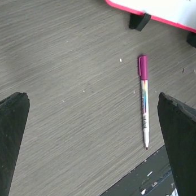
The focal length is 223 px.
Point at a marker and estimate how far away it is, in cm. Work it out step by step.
Position in the image: (143, 100)
Edges: (142, 55), (145, 147)
Apparent span = sqrt((145 - 142)**2 + (147 - 55)**2) = 92 px
Physical span ~ 16.8 cm
Depth = focal length * physical span / apparent span = 223 * 16.8 / 92 = 40.7 cm
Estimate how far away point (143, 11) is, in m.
0.334
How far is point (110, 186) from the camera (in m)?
0.370
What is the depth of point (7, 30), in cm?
27.7
